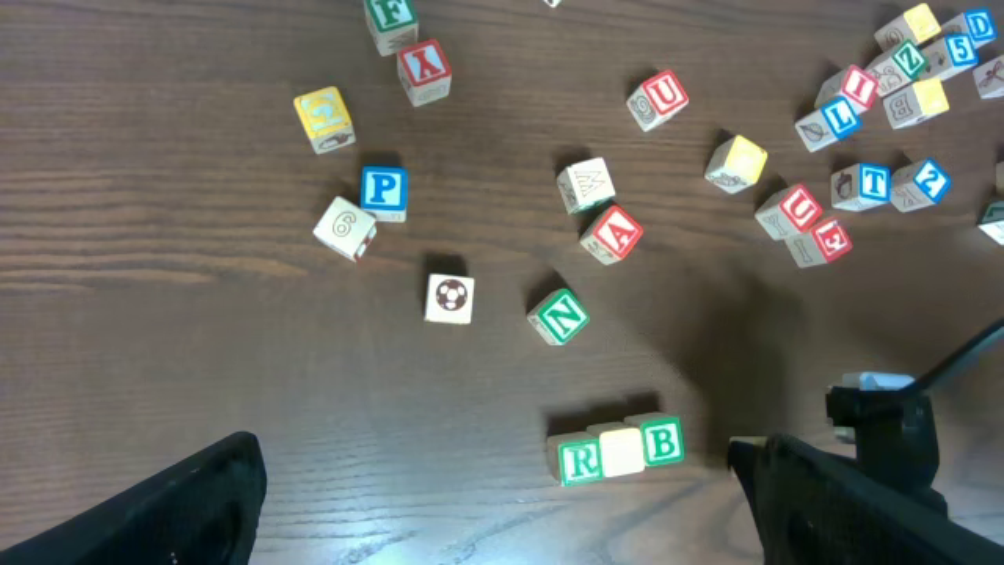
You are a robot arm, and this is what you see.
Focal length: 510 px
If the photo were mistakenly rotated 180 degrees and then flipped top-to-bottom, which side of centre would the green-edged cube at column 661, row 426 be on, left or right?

left

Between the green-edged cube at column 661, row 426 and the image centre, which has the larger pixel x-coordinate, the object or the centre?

the object

